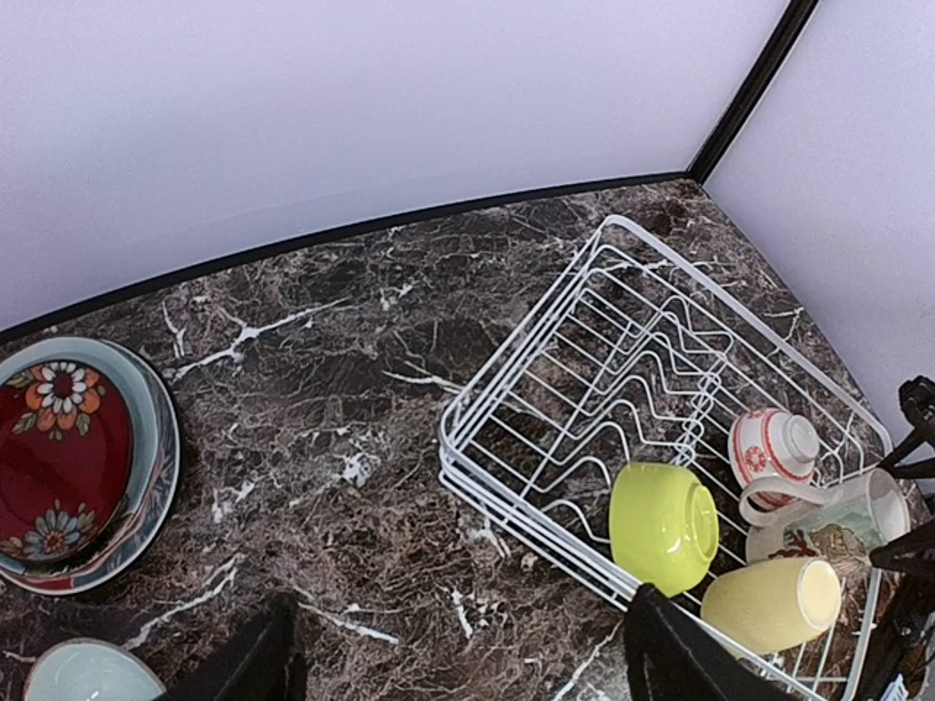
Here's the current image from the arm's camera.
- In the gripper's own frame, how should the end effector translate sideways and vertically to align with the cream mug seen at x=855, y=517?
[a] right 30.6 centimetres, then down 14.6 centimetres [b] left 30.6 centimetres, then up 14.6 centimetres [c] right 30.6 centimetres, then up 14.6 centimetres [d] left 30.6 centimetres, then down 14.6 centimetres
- a
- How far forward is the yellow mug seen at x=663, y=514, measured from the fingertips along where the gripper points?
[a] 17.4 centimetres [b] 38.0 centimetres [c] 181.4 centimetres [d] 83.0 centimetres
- a
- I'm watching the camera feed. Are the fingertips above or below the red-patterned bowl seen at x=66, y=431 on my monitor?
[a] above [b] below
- b
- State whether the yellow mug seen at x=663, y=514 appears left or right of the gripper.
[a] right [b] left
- a
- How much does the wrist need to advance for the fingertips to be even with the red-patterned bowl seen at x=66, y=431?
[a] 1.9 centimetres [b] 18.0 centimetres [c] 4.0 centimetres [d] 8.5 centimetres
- b
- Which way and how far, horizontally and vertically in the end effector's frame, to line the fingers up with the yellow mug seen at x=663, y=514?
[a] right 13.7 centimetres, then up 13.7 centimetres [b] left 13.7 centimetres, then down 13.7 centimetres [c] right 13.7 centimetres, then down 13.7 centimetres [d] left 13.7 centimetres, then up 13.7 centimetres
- c
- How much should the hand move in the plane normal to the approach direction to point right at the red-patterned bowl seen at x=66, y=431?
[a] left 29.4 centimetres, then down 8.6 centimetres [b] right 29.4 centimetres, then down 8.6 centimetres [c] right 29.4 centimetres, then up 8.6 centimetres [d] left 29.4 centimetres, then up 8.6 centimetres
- a
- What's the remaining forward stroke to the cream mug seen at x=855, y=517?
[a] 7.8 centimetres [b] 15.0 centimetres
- b
